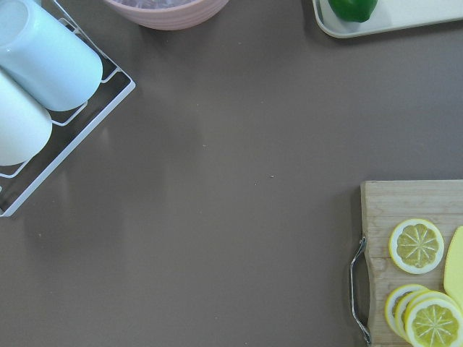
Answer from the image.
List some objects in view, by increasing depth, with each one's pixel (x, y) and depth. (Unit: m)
- light blue cup: [60, 71]; 0.310 m
- white cup: [26, 126]; 0.319 m
- lemon slice: [432, 322]; 0.345 m
- lemon slice: [401, 306]; 0.355 m
- pink bowl: [194, 13]; 0.357 m
- yellow plastic utensil: [453, 279]; 0.359 m
- lemon slice: [392, 300]; 0.360 m
- lemon slice: [417, 245]; 0.367 m
- wooden cutting board: [384, 204]; 0.378 m
- white wire dish rack: [17, 182]; 0.419 m
- white tray: [388, 15]; 0.422 m

